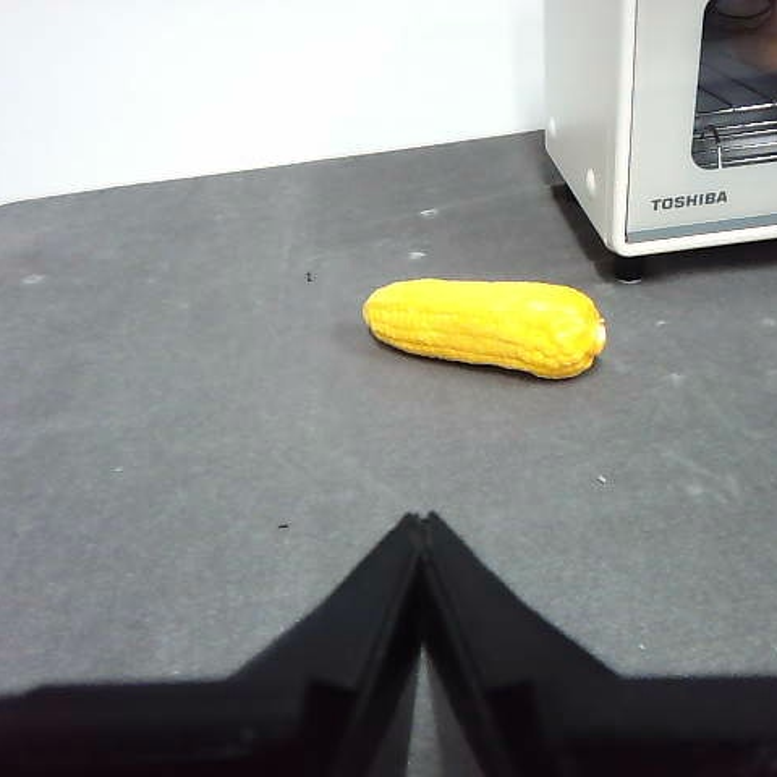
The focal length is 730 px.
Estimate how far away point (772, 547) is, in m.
0.268
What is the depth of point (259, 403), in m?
0.386
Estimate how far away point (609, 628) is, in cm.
24.8
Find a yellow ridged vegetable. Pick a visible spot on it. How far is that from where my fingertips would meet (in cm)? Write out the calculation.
Where the fingertips would meet: at (425, 566), depth ~ 12.3 cm
Yellow ridged vegetable: at (543, 331), depth ~ 35.0 cm
Forward = object depth - fingertip depth = 35.0 - 12.3 = 22.7 cm
Right of the fingertips ~ 5.8 cm
Down from the fingertips ~ -5.8 cm
Straight-line distance = sqrt(forward**2 + right**2 + down**2) = sqrt(22.7**2 + 5.8**2 + (-5.8)**2) = 24.1 cm
